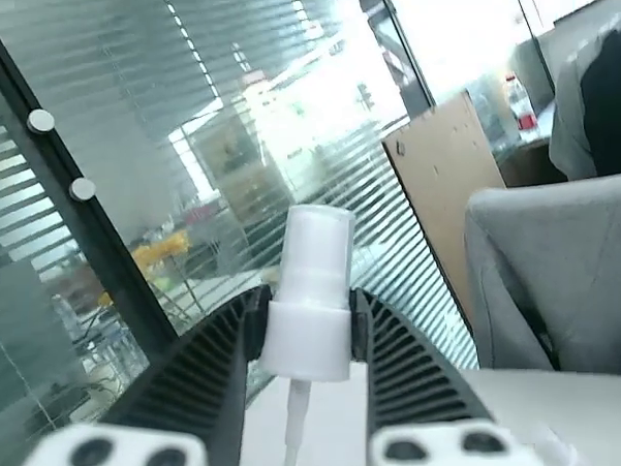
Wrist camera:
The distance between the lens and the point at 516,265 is 21.0 in.
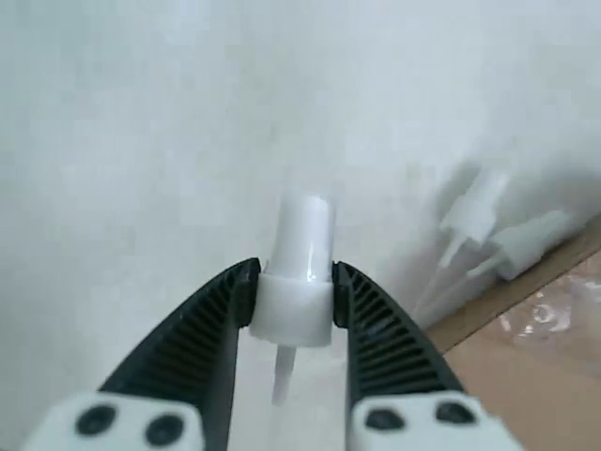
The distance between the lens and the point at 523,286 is 8.0 in.
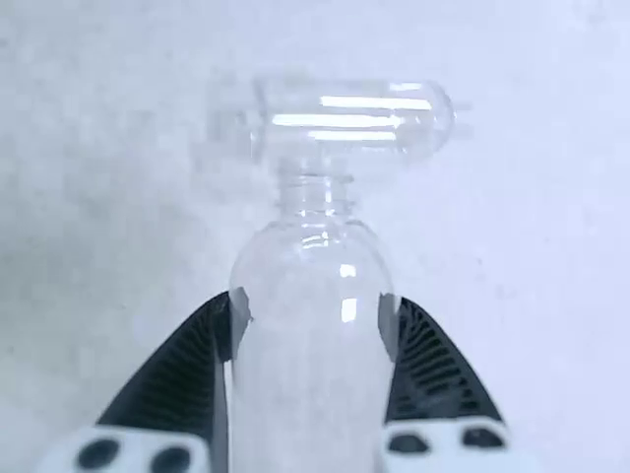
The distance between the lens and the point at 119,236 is 7.7 in.
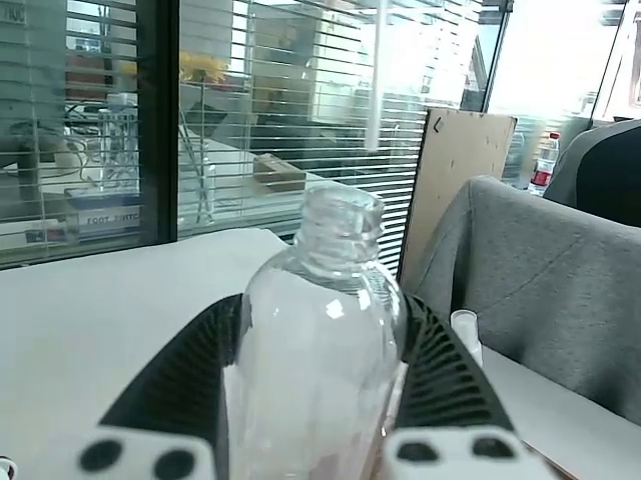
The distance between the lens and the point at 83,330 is 20.1 in.
